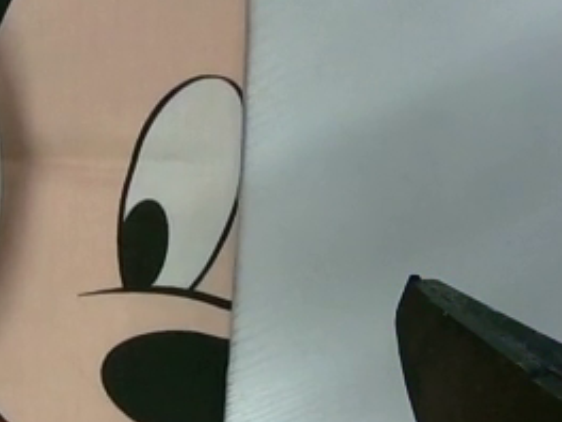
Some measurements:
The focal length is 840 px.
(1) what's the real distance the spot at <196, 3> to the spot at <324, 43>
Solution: 4.4 centimeters
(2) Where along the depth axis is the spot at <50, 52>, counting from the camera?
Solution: Its depth is about 27.7 centimeters.
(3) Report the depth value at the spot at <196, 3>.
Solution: I'd say 27.7 centimeters.
